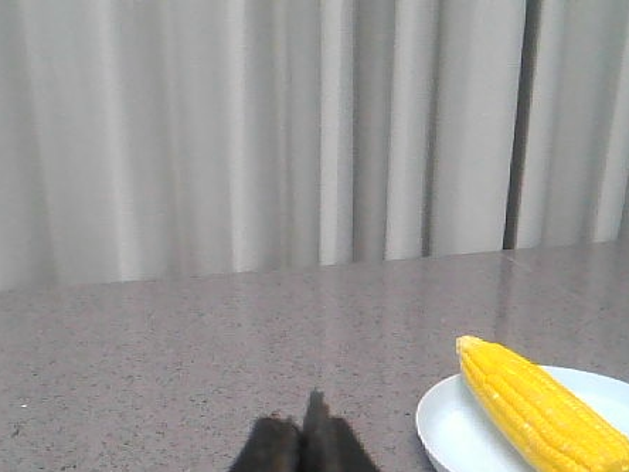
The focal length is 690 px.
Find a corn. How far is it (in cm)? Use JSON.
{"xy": [551, 421], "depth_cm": 41.7}
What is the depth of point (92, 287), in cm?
78.9
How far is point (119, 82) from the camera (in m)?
0.73
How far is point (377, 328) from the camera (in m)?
0.66
